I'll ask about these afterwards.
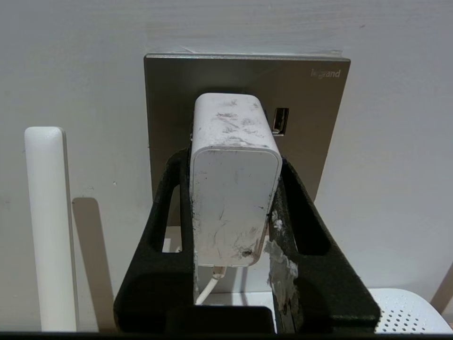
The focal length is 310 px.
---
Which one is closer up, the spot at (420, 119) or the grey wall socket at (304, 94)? grey wall socket at (304, 94)
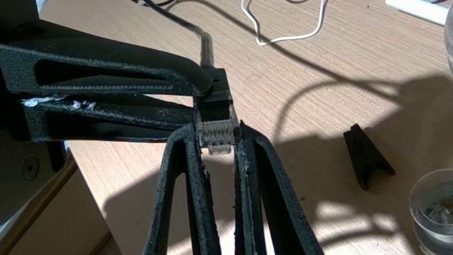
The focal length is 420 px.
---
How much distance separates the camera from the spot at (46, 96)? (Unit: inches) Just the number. 5.8
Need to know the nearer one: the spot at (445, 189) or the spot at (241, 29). spot at (445, 189)
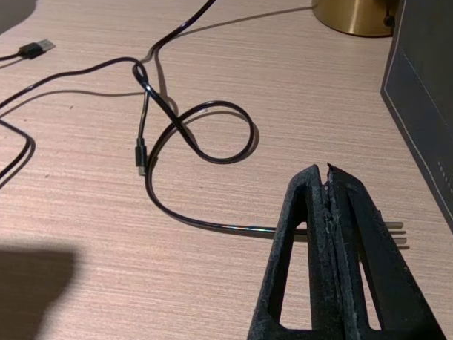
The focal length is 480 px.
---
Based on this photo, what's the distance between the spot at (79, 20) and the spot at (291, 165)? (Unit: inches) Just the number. 12.2
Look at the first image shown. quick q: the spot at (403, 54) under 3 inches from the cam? No.
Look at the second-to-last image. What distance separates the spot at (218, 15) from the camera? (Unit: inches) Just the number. 24.6
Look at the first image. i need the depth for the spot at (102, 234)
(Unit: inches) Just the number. 7.1
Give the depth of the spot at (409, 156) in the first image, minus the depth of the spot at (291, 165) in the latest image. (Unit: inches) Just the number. -7.1
